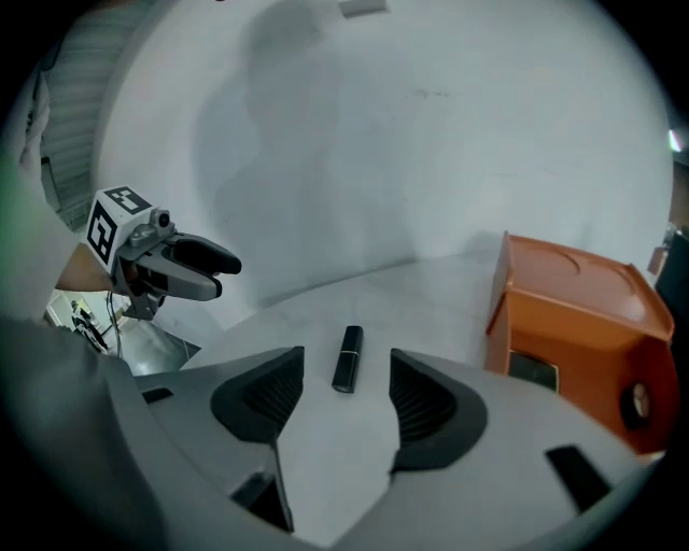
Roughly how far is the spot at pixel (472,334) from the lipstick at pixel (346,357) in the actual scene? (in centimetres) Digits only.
14.8

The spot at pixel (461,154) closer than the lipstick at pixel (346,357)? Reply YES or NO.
NO.

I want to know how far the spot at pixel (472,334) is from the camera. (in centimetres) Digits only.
15.6

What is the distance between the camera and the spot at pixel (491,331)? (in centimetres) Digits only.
13.8

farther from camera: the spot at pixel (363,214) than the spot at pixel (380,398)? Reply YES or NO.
YES.

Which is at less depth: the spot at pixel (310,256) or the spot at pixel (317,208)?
spot at pixel (317,208)

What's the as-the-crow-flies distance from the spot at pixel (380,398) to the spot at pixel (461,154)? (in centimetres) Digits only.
37.5

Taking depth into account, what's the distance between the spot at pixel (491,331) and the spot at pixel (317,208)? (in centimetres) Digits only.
34.1

